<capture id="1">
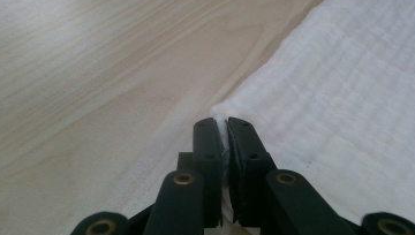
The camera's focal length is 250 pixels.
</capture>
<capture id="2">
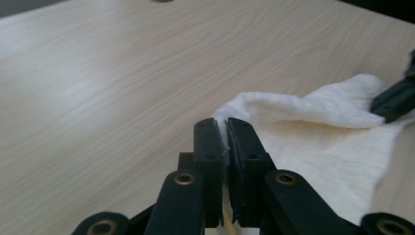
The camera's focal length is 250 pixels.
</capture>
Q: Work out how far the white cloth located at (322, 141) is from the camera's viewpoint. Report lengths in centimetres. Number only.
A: 22.9
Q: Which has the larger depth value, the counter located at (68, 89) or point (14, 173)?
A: counter located at (68, 89)
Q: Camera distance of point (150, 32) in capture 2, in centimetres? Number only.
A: 34.9
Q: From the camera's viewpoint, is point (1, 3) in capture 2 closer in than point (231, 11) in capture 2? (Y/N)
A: N
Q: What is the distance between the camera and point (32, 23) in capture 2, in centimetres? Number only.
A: 34.2
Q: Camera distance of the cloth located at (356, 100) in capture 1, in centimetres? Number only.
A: 13.2
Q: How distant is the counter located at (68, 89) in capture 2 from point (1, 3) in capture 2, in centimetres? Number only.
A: 133.7
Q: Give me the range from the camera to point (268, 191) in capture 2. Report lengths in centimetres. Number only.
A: 6.5
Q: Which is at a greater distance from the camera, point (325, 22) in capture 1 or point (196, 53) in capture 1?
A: point (325, 22) in capture 1
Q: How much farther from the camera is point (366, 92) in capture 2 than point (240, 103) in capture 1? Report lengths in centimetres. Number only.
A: 14.8
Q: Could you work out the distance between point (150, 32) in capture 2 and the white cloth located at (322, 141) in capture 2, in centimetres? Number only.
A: 26.0
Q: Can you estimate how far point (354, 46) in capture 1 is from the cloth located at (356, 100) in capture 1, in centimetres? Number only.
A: 5.4
